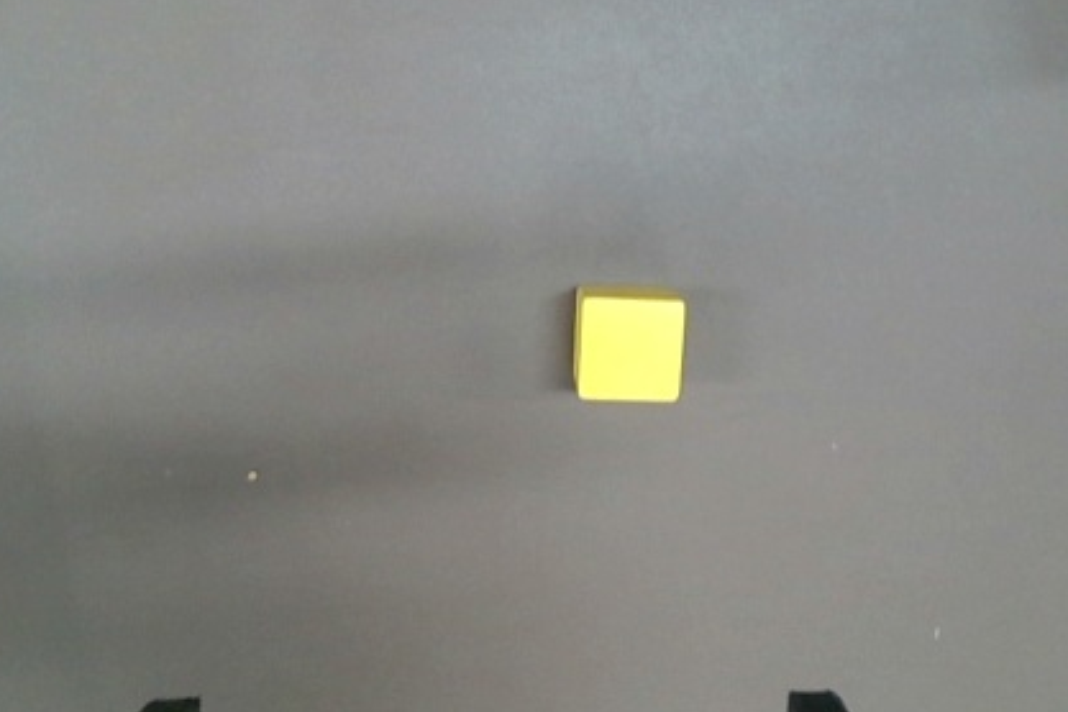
(1) Is the block's width bigger than 10 cm? Return JSON.
Solution: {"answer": false}
(2) Range to the block? Give it in centimetres. Return JSON.
Solution: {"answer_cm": 47.8}
